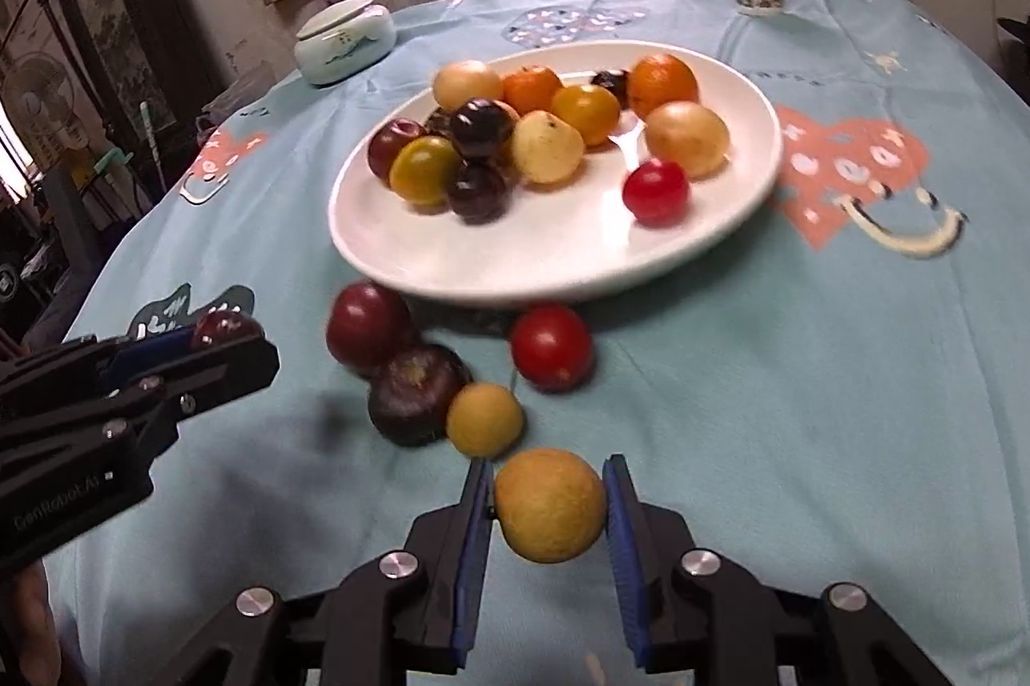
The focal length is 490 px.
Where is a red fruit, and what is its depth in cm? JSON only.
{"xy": [550, 342], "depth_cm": 17.9}
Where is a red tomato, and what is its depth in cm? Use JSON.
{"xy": [657, 190], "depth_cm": 21.0}
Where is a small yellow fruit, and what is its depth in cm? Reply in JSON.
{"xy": [550, 501], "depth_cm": 10.3}
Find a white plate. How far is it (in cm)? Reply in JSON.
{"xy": [568, 244], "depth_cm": 23.2}
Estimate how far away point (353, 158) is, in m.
0.283
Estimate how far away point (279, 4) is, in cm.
105.0
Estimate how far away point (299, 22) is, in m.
1.104
